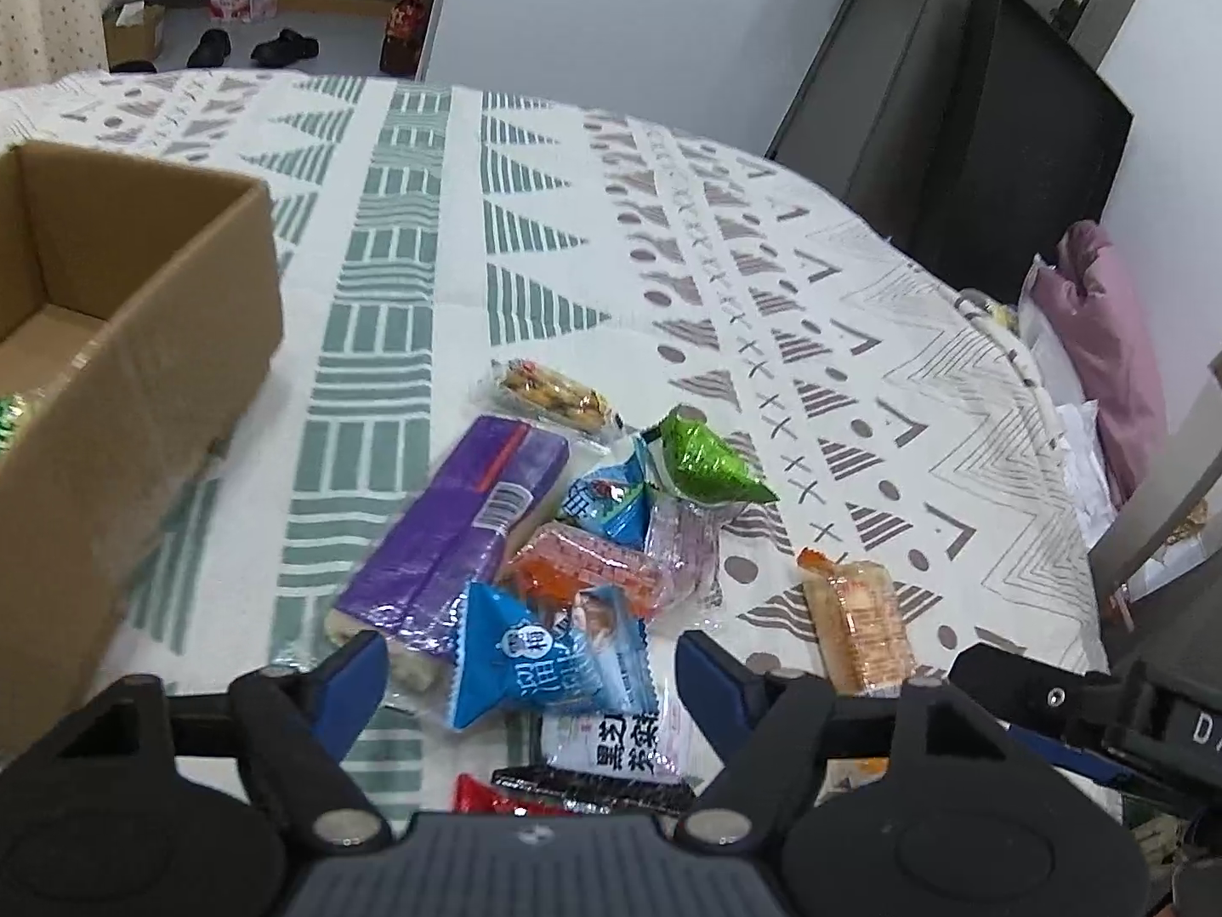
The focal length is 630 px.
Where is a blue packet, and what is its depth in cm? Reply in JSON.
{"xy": [582, 661], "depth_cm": 17.6}
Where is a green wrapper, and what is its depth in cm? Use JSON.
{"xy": [709, 473], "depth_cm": 26.1}
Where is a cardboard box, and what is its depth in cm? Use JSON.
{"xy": [109, 281], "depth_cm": 23.2}
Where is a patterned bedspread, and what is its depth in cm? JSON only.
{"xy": [449, 227], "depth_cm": 37.2}
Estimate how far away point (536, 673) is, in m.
0.173
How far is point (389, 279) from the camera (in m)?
0.330
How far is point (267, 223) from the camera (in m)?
0.197
